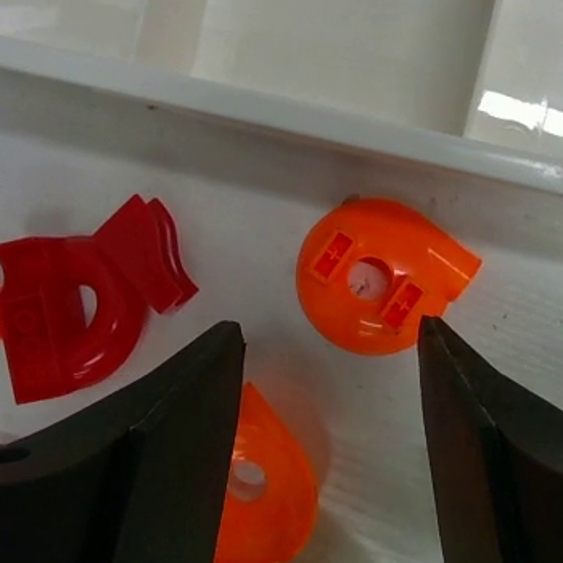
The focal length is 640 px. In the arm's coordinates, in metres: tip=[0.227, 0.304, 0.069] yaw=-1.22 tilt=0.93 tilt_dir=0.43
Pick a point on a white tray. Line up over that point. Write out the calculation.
White tray: at (317, 126)
Spot straight below the gripper: (350, 322)
Offset right in the image ≈ 0.001 m
Offset up in the image ≈ 0.043 m
Image right, in the arm's axes = (cos(yaw), sin(yaw)) = (cos(-1.22), sin(-1.22)) = (0.344, -0.939)
Image up, in the arm's axes = (-sin(yaw), cos(yaw)) = (0.939, 0.344)
Move = offset right × image right + offset up × image up = 0.001 × (0.344, -0.939) + 0.043 × (0.939, 0.344) = (0.041, 0.014) m
Goal = tip + move = (0.227, 0.304) + (0.041, 0.014) = (0.268, 0.318) m
Distance to move = √(0.041² + 0.014²) = 0.043 m
Lined up before moving (within 0.02 m)? 0.043 ≥ 0.02, so no
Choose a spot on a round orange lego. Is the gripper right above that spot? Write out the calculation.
Round orange lego: at (382, 279)
Spot straight below the gripper: (350, 322)
Offset right in the image ≈ 0.010 m
Offset up in the image ≈ 0.012 m
Image right, in the arm's axes = (cos(yaw), sin(yaw)) = (cos(-1.22), sin(-1.22)) = (0.344, -0.939)
Image up, in the arm's axes = (-sin(yaw), cos(yaw)) = (0.939, 0.344)
Move = offset right × image right + offset up × image up = 0.010 × (0.344, -0.939) + 0.012 × (0.939, 0.344) = (0.015, -0.005) m
Goal = tip + move = (0.227, 0.304) + (0.015, -0.005) = (0.242, 0.299) m
Distance to move = √(0.015² + (-0.005)²) = 0.016 m
Lined up (within 0.02 m)? 0.016 < 0.02, so yes
